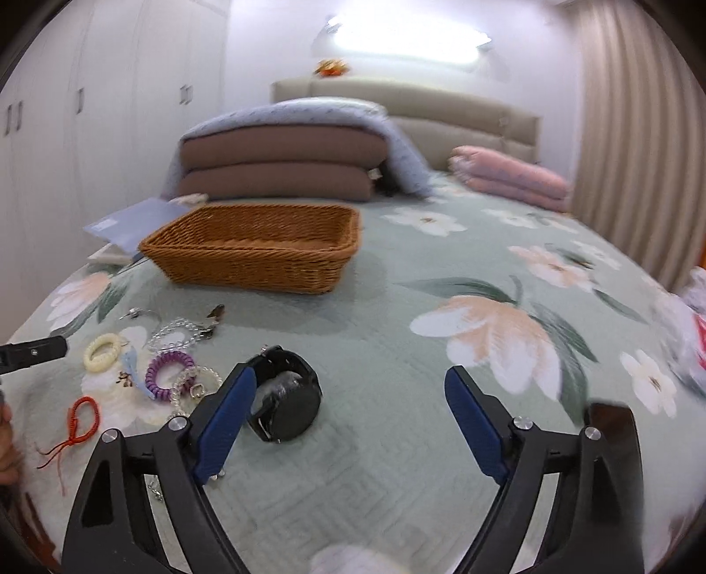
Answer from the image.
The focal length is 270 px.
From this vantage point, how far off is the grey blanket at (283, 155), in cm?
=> About 66.6 centimeters.
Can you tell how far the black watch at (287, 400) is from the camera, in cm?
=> About 14.8 centimeters.
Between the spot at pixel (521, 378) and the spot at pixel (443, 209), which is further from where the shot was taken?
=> The spot at pixel (443, 209).
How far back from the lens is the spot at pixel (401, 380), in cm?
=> About 21.4 centimeters.
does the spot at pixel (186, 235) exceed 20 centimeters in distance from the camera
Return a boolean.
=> True
